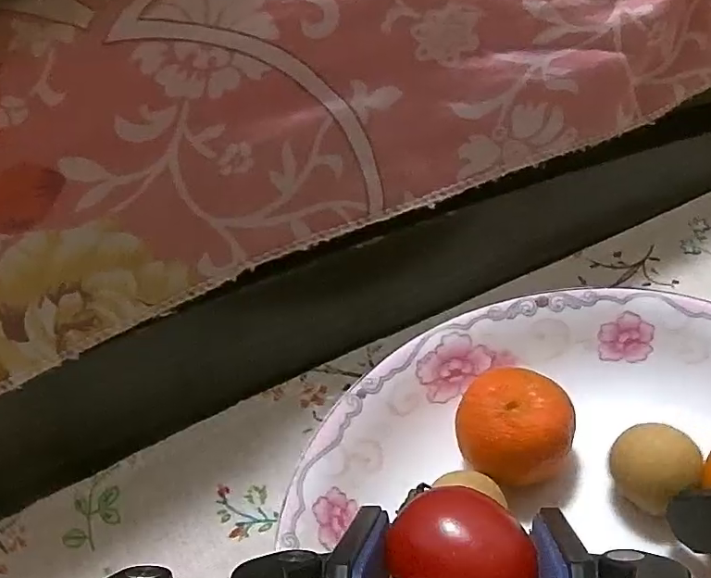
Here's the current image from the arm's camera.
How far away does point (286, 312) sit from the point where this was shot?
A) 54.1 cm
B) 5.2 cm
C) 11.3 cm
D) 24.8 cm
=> D
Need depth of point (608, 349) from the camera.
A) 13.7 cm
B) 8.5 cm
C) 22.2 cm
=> C
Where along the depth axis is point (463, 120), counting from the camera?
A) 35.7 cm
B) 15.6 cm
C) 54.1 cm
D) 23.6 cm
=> D
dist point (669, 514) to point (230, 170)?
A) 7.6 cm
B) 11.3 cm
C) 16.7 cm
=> C
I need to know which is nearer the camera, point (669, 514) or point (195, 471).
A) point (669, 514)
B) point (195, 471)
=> A
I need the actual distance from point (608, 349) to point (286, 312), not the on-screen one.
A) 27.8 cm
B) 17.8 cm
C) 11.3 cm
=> C
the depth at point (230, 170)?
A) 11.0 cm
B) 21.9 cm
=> B
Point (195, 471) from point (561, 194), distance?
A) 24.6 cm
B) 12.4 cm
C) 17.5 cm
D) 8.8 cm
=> C
